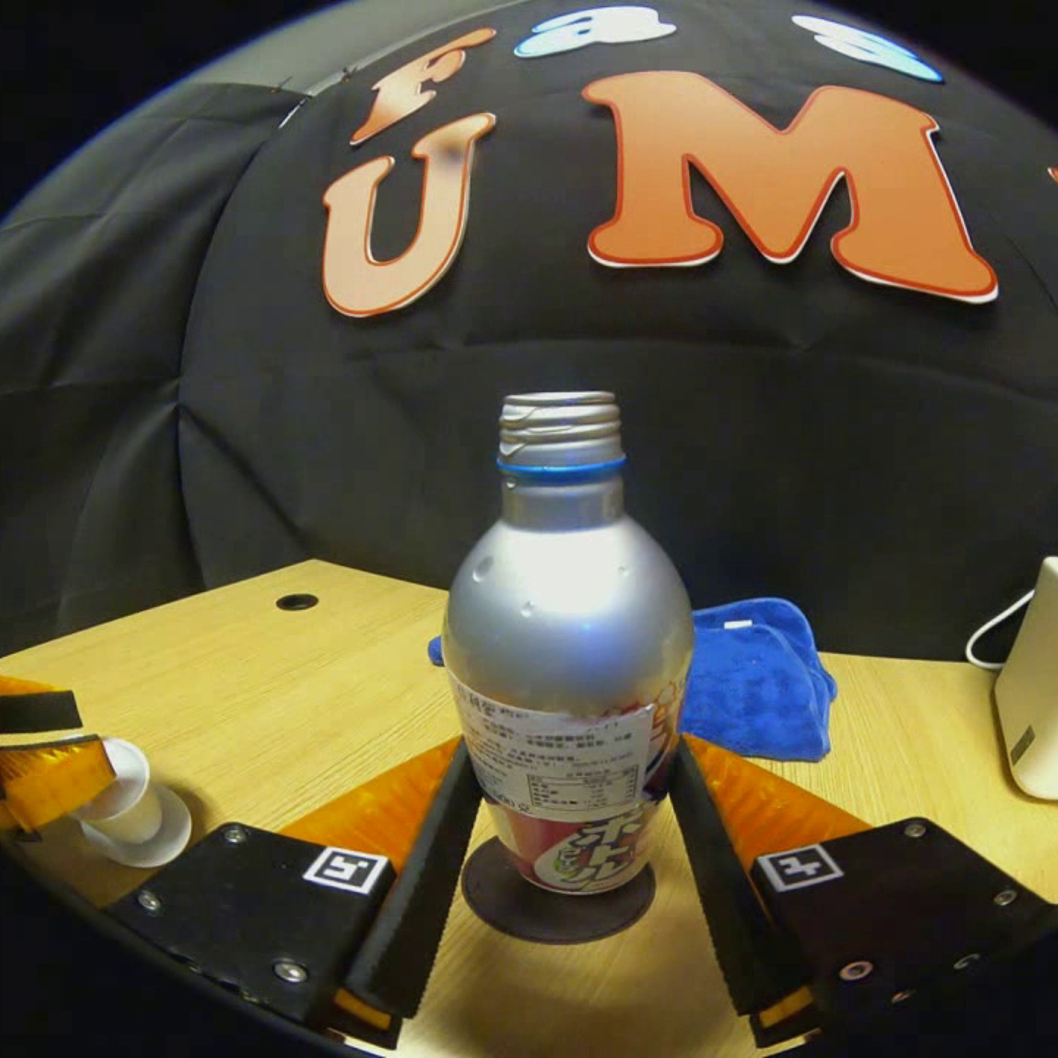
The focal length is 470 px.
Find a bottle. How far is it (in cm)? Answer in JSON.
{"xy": [569, 634], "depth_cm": 8.9}
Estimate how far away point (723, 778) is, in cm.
11.2
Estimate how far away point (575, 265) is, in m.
0.373
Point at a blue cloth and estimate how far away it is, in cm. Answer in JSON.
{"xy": [758, 695], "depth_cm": 33.1}
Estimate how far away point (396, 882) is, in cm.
6.6
